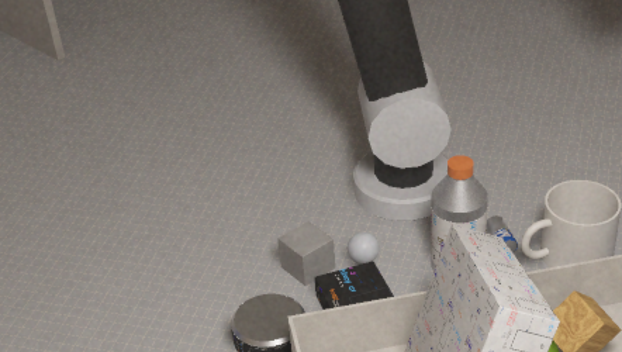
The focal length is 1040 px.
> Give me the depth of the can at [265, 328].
116 cm.
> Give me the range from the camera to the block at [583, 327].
105 cm.
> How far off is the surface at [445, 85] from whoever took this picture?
161 cm.
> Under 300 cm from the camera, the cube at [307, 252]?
Yep.
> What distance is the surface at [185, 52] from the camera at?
174 cm.
